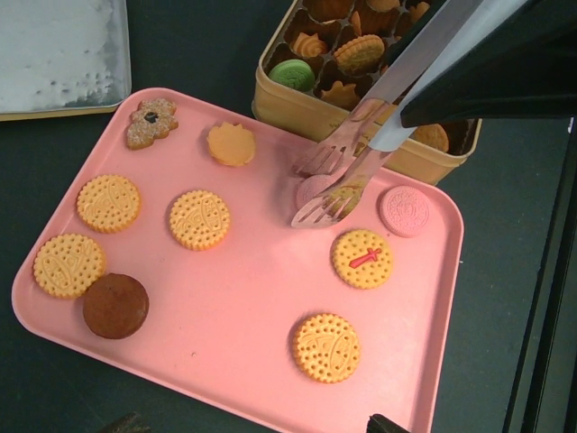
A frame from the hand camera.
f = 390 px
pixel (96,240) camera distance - 11 in
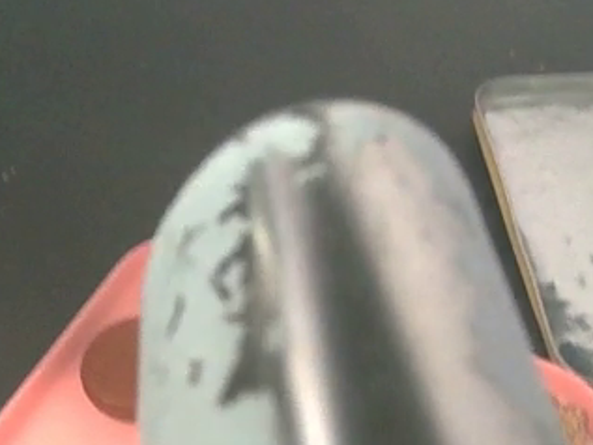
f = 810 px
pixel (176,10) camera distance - 20 in
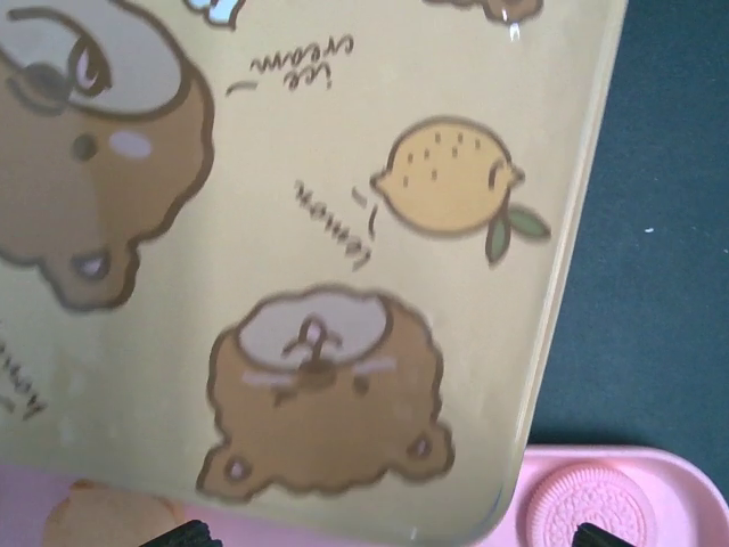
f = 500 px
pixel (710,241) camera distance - 7 in
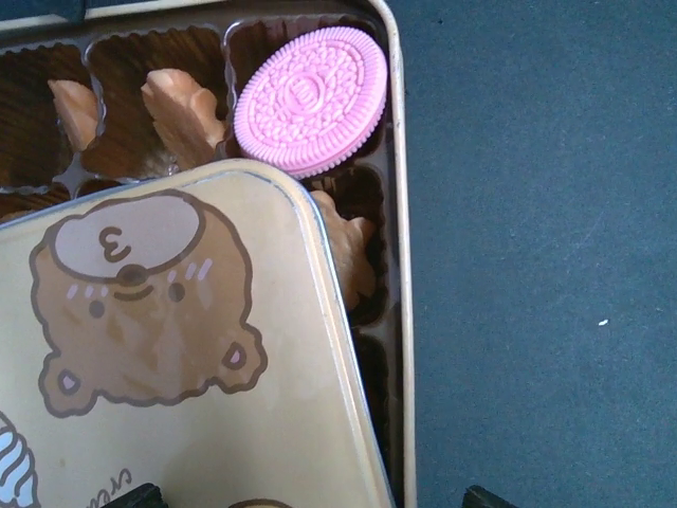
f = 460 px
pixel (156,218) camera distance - 4 in
